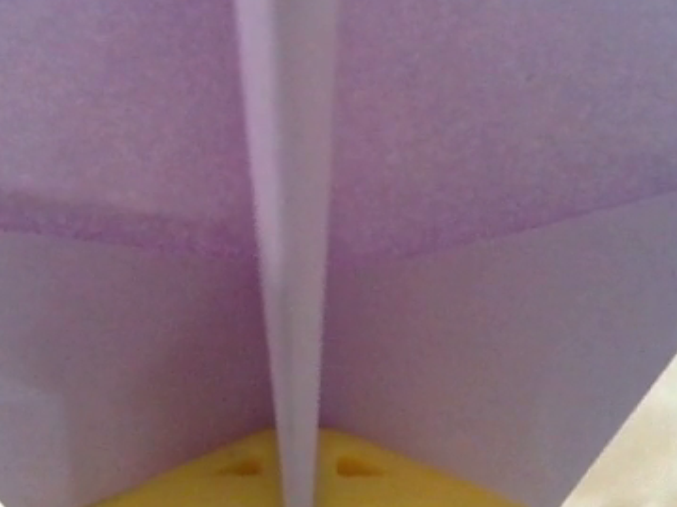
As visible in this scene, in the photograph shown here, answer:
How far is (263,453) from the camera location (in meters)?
0.084

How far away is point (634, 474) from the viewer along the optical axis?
0.157 metres

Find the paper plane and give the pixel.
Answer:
[291, 106]

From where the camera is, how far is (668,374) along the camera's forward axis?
15.2cm

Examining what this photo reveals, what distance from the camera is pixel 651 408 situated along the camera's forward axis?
153 mm

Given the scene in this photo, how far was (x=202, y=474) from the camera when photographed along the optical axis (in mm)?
79

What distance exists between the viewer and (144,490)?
0.075 metres

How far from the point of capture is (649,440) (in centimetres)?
15.5
